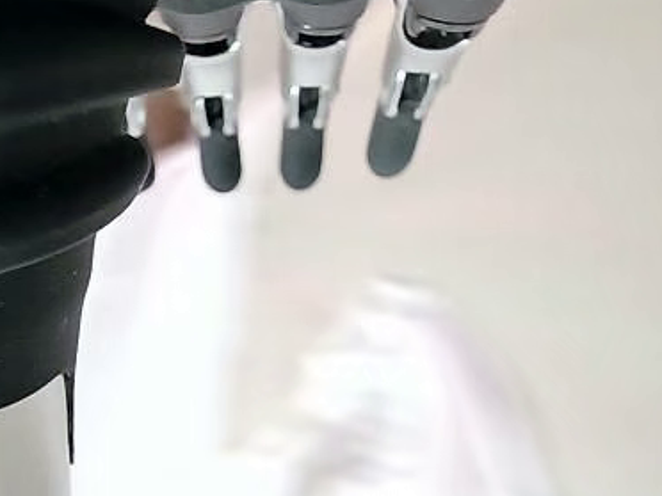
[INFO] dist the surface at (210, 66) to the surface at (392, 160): 6.8 centimeters
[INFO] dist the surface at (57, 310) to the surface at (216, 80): 11.6 centimeters
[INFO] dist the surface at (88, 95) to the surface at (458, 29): 11.4 centimeters
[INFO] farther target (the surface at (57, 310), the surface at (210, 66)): The surface at (210, 66)
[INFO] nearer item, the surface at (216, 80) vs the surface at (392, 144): The surface at (216, 80)
